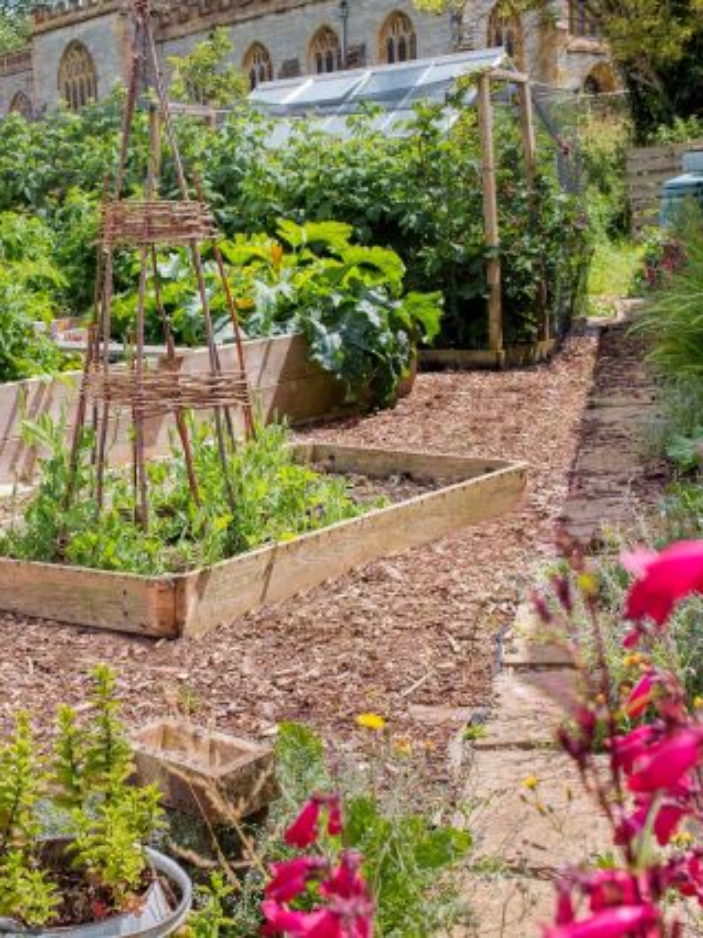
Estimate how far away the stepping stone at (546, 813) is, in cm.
252.9
